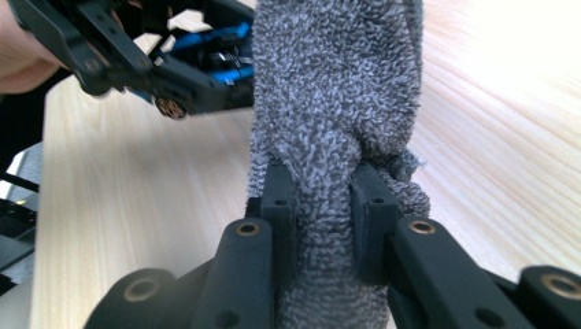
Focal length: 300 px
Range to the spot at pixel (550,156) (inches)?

7.0 in from the camera.

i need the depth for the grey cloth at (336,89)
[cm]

Around 9.4 cm.

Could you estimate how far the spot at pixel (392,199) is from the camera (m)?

It's about 0.077 m away.

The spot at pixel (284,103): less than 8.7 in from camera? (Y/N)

Y.

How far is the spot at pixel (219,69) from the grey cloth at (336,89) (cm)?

~9.8 cm

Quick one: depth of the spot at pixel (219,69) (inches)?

The camera is 6.7 in from the spot at pixel (219,69).

